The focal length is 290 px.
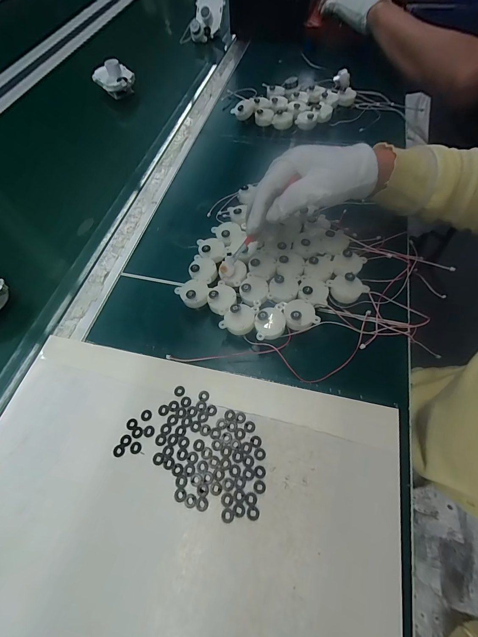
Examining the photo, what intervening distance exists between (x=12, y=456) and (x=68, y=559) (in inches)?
4.16

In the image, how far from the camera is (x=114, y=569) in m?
0.234

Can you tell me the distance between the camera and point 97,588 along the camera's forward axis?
228mm

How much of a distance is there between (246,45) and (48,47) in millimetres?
493

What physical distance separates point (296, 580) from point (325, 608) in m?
0.024

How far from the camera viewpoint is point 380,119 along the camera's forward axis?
1.606 feet

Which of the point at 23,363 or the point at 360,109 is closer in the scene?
the point at 23,363

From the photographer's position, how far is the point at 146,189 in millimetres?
455

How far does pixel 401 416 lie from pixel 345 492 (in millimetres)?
89

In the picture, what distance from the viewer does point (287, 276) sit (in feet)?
1.081

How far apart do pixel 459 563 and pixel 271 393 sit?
201mm

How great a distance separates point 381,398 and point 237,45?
2.613 ft

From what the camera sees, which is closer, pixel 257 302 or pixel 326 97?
pixel 257 302

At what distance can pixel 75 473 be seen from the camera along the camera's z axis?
26.8 centimetres

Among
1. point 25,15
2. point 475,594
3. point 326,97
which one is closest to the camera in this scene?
point 475,594

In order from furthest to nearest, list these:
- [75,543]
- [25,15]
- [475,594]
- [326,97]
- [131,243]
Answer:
[25,15] → [326,97] → [131,243] → [75,543] → [475,594]

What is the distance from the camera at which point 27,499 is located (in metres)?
0.258

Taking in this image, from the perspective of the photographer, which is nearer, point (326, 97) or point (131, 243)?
point (131, 243)

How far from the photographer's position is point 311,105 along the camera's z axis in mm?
497

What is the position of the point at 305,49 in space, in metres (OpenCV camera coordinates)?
(0.145, -0.590, 0.642)

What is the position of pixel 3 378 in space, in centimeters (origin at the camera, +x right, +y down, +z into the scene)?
(-25.8, 6.5, 32.0)

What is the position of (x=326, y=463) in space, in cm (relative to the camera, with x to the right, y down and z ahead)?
(7.8, 12.8, 25.8)

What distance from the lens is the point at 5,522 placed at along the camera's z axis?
25.0 centimetres
